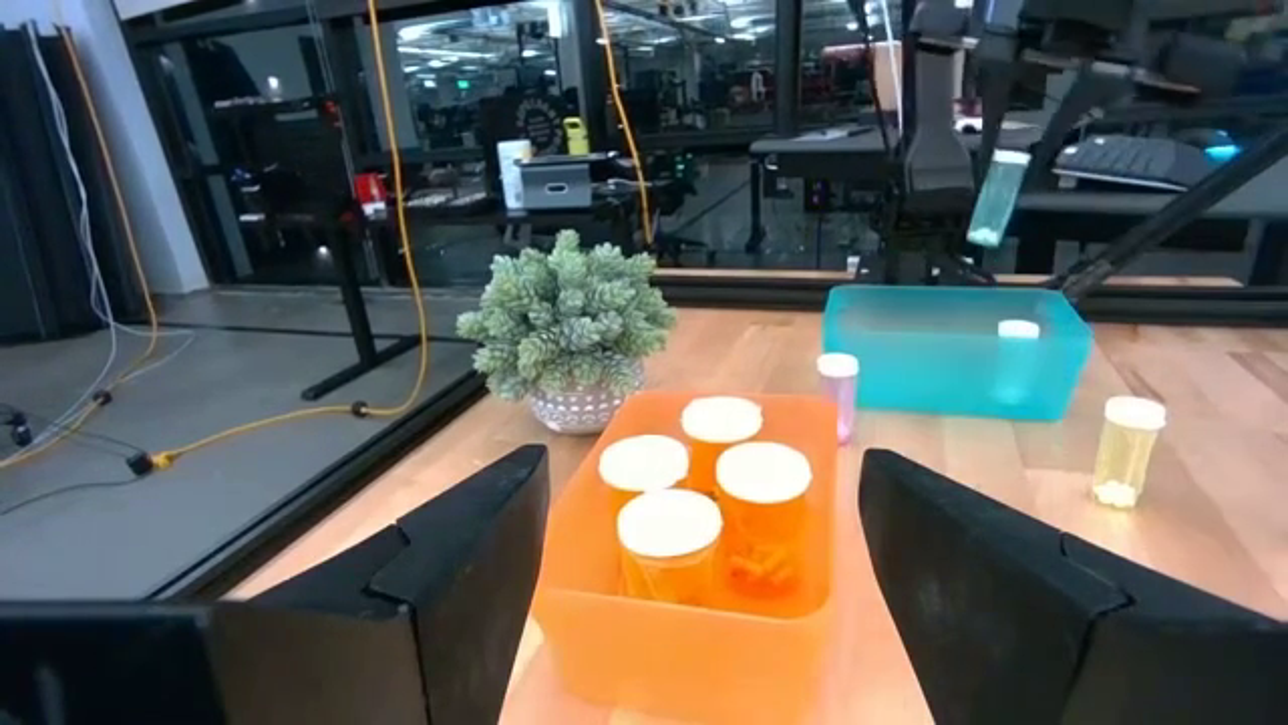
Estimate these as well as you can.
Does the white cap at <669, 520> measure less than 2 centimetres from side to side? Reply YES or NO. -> NO
